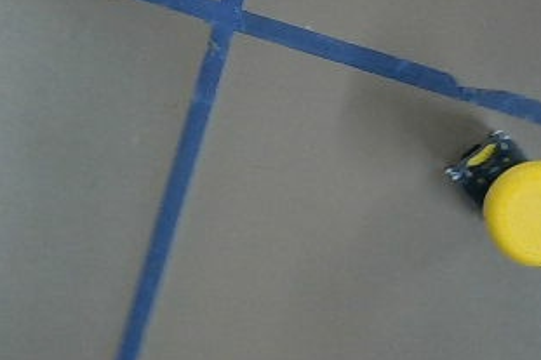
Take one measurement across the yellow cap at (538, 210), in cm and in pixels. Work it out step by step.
Actual span ~ 3.7 cm
Endpoints: (538, 160), (538, 265)
Span in pixels = 265 - 160 = 105 px
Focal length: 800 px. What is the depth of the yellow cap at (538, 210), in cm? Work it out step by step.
Depth = focal length * actual span / span in pixels = 800 * 3.7 / 105 = 28.2 cm
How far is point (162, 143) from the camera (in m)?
0.362
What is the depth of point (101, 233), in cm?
36.7
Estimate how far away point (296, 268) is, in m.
0.367
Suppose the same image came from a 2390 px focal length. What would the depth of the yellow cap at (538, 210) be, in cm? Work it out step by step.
Depth = focal length * actual span / span in pixels = 2390 * 3.7 / 105 = 84.2 cm
